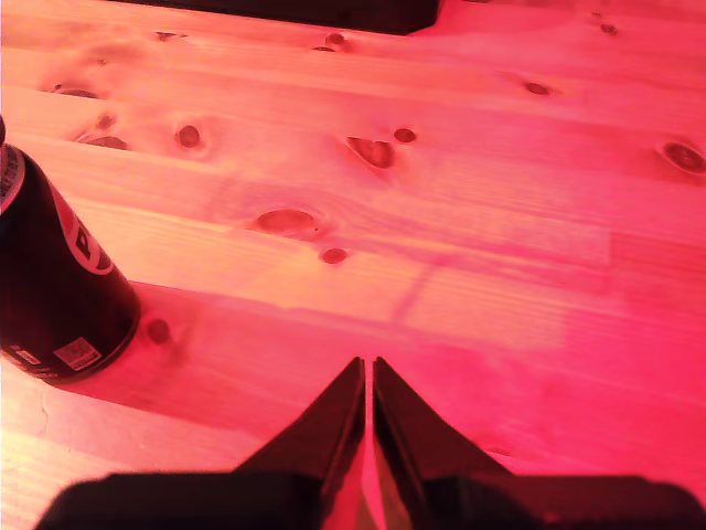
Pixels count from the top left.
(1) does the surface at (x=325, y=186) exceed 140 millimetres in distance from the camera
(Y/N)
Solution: Y
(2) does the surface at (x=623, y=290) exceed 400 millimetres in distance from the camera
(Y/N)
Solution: N
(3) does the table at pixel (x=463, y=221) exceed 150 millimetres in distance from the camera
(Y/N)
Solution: Y
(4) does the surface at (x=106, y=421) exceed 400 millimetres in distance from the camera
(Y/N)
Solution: N
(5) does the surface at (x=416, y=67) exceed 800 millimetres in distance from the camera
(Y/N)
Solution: N
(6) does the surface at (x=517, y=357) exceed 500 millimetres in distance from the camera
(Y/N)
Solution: N
